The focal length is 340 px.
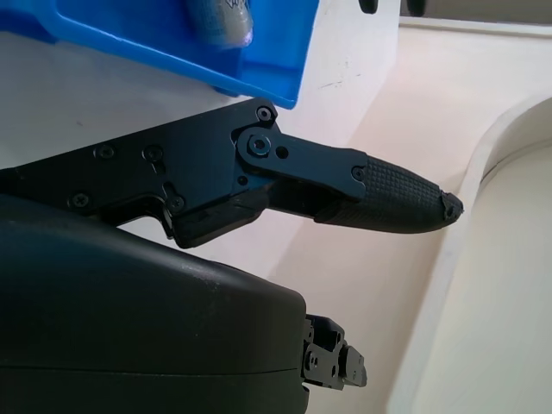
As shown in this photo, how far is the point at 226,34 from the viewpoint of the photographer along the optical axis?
0.262m

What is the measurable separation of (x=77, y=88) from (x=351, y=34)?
1.626ft

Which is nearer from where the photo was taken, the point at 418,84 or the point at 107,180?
the point at 107,180

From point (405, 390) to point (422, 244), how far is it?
1.329 ft

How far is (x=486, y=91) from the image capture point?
3.250 ft

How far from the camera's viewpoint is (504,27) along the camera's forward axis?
1.001 m

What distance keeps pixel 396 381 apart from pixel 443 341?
232mm

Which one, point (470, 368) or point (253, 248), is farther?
point (470, 368)

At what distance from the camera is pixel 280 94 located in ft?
1.091

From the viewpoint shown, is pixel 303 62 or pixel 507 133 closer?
pixel 303 62

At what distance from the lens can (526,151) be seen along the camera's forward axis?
93.6 cm

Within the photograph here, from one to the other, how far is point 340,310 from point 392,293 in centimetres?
13.7

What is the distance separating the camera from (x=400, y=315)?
2.667 feet

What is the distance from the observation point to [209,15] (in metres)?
0.251

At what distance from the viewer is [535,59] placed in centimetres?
95.8

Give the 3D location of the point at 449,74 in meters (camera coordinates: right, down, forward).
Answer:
(0.521, -0.417, 1.052)

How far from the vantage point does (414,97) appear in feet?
3.510

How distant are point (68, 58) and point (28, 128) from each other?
0.051 meters

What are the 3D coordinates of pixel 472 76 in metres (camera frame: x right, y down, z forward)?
(0.574, -0.400, 1.021)

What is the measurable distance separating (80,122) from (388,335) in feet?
2.537

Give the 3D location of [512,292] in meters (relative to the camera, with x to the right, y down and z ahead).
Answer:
(0.520, 0.192, 0.760)

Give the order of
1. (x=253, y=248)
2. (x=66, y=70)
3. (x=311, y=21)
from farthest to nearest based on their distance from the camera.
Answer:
(x=253, y=248)
(x=311, y=21)
(x=66, y=70)

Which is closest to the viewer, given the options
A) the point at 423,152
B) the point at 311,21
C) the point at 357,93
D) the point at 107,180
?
the point at 107,180
